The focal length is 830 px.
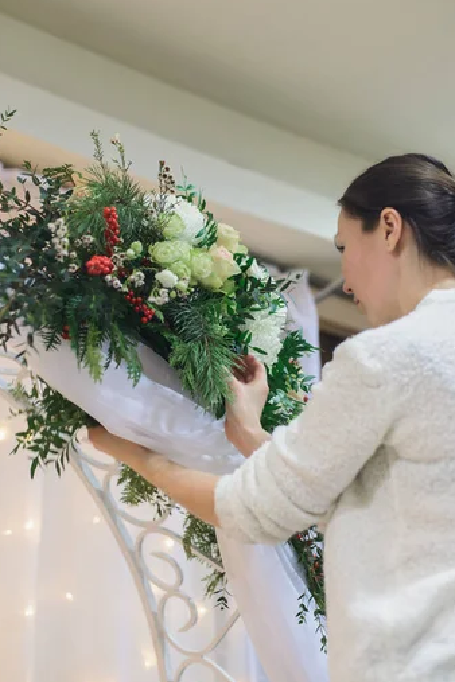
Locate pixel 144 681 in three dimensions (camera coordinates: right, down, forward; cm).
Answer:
(-21, 87, 213)

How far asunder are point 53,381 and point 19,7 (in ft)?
5.40

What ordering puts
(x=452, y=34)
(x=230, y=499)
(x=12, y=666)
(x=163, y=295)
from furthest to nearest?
(x=452, y=34), (x=12, y=666), (x=163, y=295), (x=230, y=499)

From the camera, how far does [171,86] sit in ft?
9.03

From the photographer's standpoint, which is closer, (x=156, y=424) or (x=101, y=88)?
(x=156, y=424)

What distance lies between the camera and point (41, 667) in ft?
6.83

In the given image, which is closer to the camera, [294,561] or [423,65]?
[294,561]

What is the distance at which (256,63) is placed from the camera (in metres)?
2.62

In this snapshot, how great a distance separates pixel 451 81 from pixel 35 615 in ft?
6.65

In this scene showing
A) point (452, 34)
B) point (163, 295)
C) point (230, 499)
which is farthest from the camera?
point (452, 34)

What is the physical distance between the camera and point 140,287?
124 centimetres

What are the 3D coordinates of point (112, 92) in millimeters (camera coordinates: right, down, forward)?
(-365, -790, 2618)

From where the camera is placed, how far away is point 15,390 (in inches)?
51.9

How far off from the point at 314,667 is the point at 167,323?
2.06 feet

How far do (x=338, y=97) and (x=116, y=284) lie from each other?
1.84m

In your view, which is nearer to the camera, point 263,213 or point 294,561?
point 294,561

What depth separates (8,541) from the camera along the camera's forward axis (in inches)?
87.5

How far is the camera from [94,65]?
2.61 metres

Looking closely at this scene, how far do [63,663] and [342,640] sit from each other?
1444 millimetres

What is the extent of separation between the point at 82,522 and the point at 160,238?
1218 millimetres

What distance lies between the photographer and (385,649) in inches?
31.8

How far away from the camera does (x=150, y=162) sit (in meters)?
2.60

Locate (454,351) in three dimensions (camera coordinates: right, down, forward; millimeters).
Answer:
(249, 12, 906)
